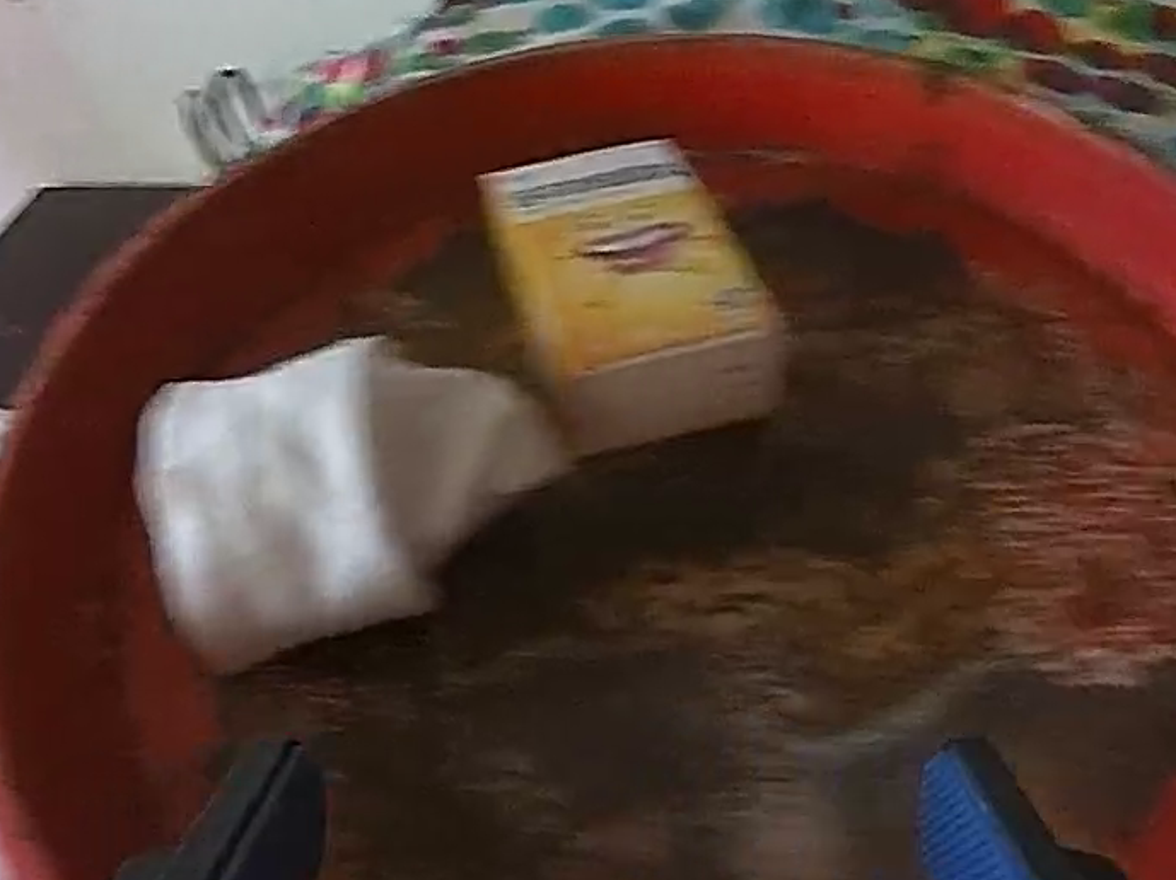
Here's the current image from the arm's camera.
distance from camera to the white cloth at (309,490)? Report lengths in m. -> roughly 0.199 meters
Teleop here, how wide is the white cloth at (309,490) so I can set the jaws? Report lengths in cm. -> roughly 5.5 centimeters
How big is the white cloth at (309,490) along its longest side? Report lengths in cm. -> roughly 8.6 centimeters
